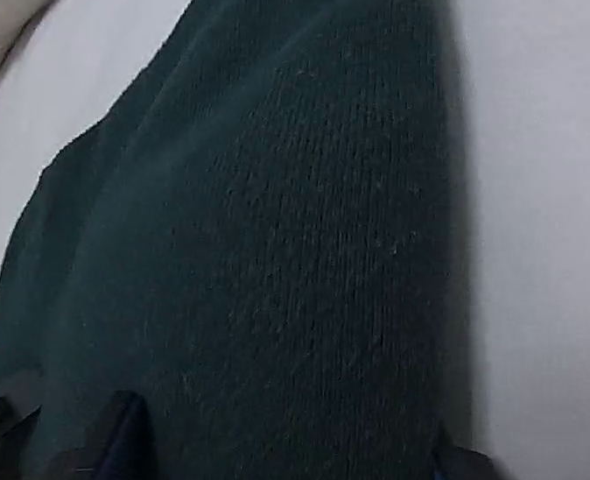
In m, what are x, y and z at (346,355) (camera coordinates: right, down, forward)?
(0.008, 0.019, 0.087)

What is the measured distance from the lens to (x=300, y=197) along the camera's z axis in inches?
3.79

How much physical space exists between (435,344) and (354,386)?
0.049 feet

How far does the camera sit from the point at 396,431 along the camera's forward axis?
8.2cm

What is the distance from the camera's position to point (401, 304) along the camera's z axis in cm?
8.8

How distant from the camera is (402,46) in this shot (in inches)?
3.88

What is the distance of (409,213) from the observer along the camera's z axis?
9.1 centimetres

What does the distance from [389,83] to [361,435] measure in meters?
0.062

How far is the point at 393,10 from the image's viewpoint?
3.97 inches

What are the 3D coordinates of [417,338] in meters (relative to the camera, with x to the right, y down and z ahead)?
(0.020, 0.016, 0.086)

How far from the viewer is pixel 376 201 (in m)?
0.092

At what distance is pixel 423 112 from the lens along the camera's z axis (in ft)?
0.311

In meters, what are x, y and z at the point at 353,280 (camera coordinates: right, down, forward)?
(0.010, 0.007, 0.090)

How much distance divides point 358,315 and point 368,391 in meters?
0.013

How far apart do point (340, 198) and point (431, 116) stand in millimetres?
23

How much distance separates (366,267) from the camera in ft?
0.296
